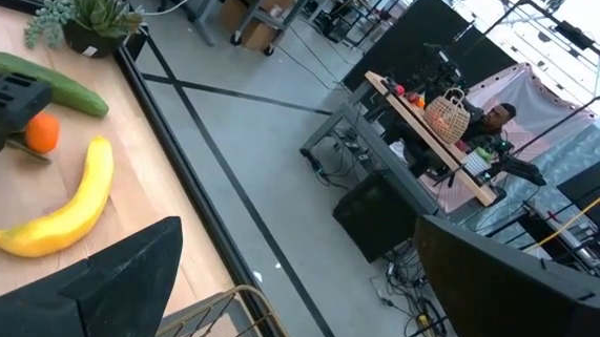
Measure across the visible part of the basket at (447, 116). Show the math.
True size ≈ 29.0 cm
Edge pixels: (436, 98), (464, 129)
Apparent size = √((464 - 436)² + (129 - 98)²) = 42 px
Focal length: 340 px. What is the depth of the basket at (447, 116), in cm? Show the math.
Depth = focal length · true size / apparent size = 340 · 29.0 / 42 = 234.8 cm
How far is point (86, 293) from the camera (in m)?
0.06
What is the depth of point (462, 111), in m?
2.30
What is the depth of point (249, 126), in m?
2.58
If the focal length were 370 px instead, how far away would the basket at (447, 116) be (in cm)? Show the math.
Depth = focal length · true size / apparent size = 370 · 29.0 / 42 = 255.5 cm
